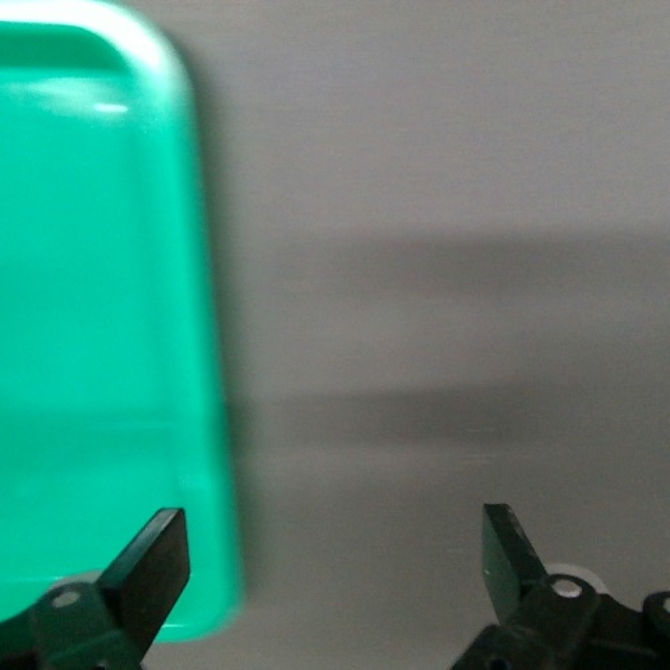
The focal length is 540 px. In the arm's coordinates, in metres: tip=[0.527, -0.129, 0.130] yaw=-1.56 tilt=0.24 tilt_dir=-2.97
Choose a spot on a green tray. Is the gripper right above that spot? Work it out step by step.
Green tray: pixel (74, 415)
Spot straight below the gripper: (342, 375)
Error right in the picture ≈ -0.147 m
Error up in the picture ≈ -0.018 m
Picture right, in the arm's axes = (cos(yaw), sin(yaw)) = (cos(-1.56), sin(-1.56)) = (0.011, -1.000)
Picture up, in the arm's axes = (-sin(yaw), cos(yaw)) = (1.000, 0.011)
Move = error right × picture right + error up × picture up = -0.147 × (0.011, -1.000) + (-0.018) × (1.000, 0.011) = (-0.020, 0.147) m
Goal = tip + move = (0.527, -0.129) + (-0.020, 0.147) = (0.507, 0.018) m
Distance to move = √((-0.020)² + 0.147²) = 0.148 m
Lined up (within 0.02 m)? 0.148 ≥ 0.02, so no
